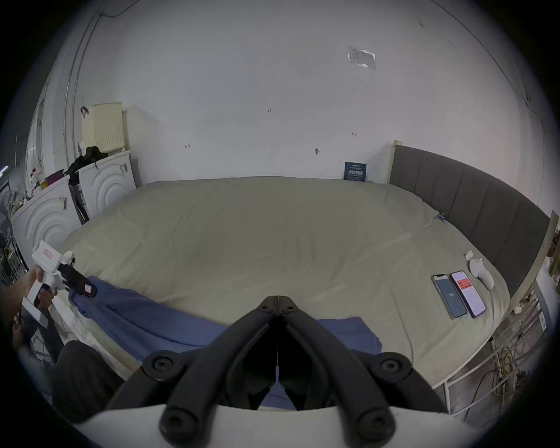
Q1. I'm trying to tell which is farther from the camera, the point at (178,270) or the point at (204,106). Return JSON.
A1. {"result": "point at (204,106)"}

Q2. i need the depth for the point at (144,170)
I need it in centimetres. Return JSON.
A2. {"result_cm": 116.3}

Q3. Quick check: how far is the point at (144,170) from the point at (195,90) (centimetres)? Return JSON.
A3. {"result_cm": 86.3}

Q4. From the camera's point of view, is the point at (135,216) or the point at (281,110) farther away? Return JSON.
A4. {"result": "point at (281,110)"}

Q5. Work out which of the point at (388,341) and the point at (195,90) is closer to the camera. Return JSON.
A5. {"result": "point at (388,341)"}

